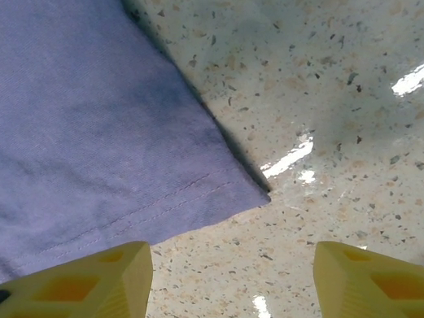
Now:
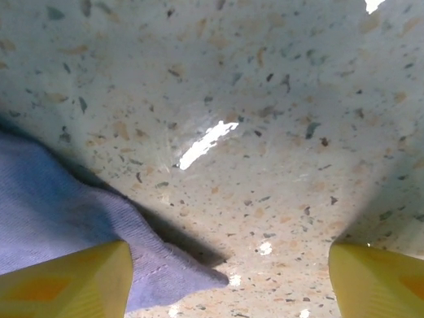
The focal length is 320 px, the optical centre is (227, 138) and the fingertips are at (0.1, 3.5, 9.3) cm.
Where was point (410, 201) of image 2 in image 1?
[413, 148]
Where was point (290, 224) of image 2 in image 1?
[324, 158]
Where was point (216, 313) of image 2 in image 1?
[247, 251]
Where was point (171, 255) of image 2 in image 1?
[235, 172]
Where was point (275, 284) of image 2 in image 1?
[302, 222]
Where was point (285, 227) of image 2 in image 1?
[320, 160]
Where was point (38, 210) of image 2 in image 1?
[154, 116]
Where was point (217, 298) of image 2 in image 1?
[252, 232]
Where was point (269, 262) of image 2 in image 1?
[302, 196]
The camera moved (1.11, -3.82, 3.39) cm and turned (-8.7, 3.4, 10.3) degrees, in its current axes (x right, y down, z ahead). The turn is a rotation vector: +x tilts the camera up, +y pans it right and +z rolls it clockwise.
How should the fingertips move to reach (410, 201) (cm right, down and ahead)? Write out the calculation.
Same point in image 1: (413, 148)
Lens distortion: small
Without the rotation = (413, 148) rotated by (8.7, -3.4, -10.3) degrees = (385, 69)
Shift in y = 69 − 201 = -132 px
Pixels from centre = 69 − 138 = -69 px
Depth = (focal length × move down − pixels from centre × move ahead) / shift = (320 × (-3.82) − (-69) × 3.39) / (-132) = (-1222.4 − (-233.91)) / (-132) = -988.49 / (-132) = 7.5 cm
Right of the camera = (x − centre x) × depth / focal length = (410 − 227) × 7.5 / 320 = 4.3 cm
Down from the camera = (y − centre y) × depth / focal length = (201 − 138) × 7.5 / 320 = 1.5 cm
Offset = (right, down, depth) − fingertips = (4.3, 1.5, 7.5) − (0.1, 3.5, 9.3) = (4.2, -2.0, -1.8) cm
Between the fingers? no
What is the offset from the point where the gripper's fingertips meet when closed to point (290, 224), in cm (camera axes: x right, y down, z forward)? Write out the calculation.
Same point in image 1: (324, 158)
Lens distortion: small
Without the rotation = (324, 158) rotated by (8.7, -3.4, -10.3) degrees = (302, 94)
Shift in y = 94 − 224 = -130 px
Pixels from centre = 94 − 138 = -44 px
Depth = (focal length × move down − pixels from centre × move ahead) / shift = (320 × (-3.82) − (-44) × 3.39) / (-130) = (-1222.4 − (-149.16)) / (-130) = -1073.24 / (-130) = 8.3 cm
Right of the camera = (x − centre x) × depth / focal length = (290 − 227) × 8.3 / 320 = 1.6 cm
Down from the camera = (y − centre y) × depth / focal length = (224 − 138) × 8.3 / 320 = 2.2 cm
Offset = (right, down, depth) − fingertips = (1.6, 2.2, 8.3) − (0.1, 3.5, 9.3) = (1.5, -1.3, -1.0) cm
Between the fingers? maybe
